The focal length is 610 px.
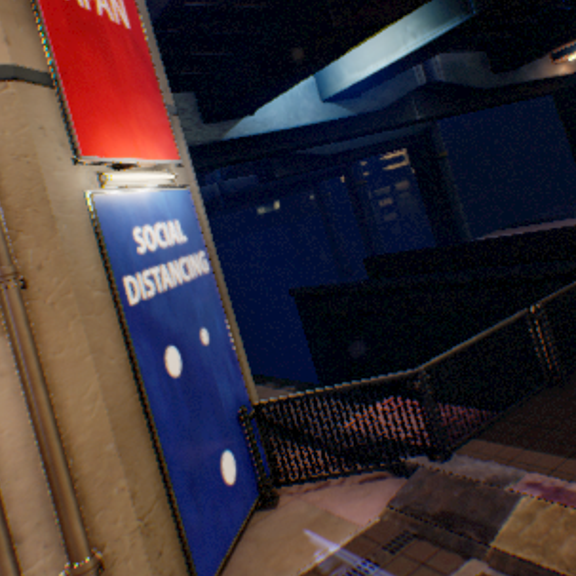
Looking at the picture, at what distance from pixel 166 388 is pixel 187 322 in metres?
1.07

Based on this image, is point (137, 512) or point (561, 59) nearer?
point (137, 512)

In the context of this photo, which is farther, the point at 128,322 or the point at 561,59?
the point at 561,59

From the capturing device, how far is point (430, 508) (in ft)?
23.7

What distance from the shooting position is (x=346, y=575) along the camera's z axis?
678 cm

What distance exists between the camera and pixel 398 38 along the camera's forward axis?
64.5ft

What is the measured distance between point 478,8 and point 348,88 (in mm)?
7145

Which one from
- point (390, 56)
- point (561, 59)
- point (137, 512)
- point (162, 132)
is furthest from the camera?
point (561, 59)

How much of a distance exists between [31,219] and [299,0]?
38.8 feet

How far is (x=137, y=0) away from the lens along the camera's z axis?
882cm

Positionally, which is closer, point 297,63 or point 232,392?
point 232,392

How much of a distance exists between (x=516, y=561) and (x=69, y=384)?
14.5 feet

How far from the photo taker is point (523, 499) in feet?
21.6

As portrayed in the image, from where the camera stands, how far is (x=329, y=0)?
46.1ft

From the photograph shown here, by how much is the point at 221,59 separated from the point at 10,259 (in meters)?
15.7

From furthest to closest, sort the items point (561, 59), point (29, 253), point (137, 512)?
point (561, 59), point (137, 512), point (29, 253)

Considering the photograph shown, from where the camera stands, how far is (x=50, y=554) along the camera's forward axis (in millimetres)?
5891

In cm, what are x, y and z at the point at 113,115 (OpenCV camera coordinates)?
(-211, -213, 723)

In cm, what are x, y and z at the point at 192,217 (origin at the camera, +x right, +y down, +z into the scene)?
(-135, -108, 882)

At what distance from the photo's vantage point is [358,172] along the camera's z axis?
68.1 m

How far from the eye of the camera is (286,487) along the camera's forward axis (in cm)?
924

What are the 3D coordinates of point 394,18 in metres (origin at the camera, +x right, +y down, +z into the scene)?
(2.77, -7.05, 14.71)

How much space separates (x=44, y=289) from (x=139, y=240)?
61.7 inches
